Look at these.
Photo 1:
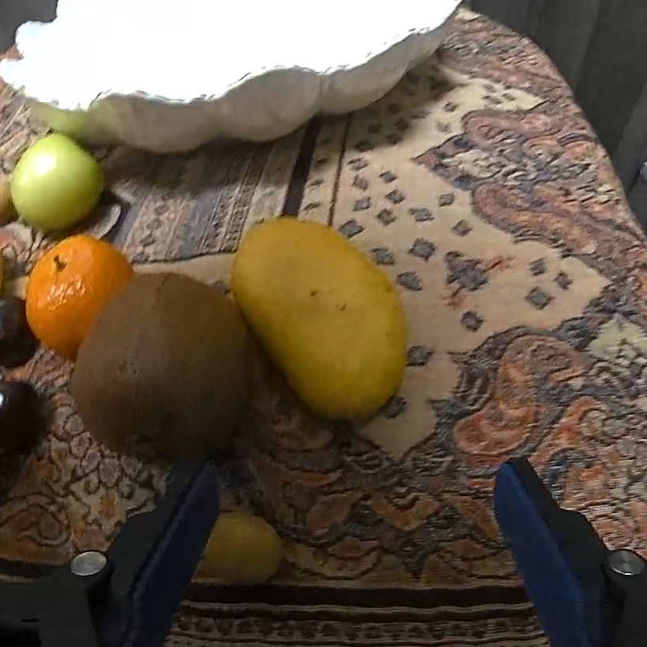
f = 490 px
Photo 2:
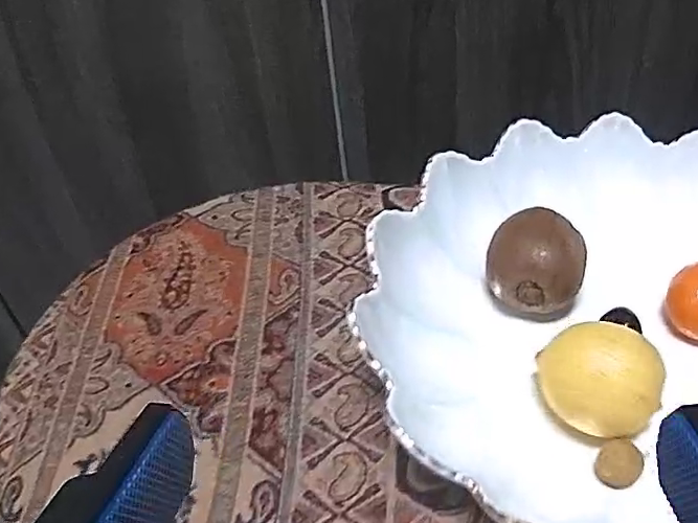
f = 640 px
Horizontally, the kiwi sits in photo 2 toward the right.
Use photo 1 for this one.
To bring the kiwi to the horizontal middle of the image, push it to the right.
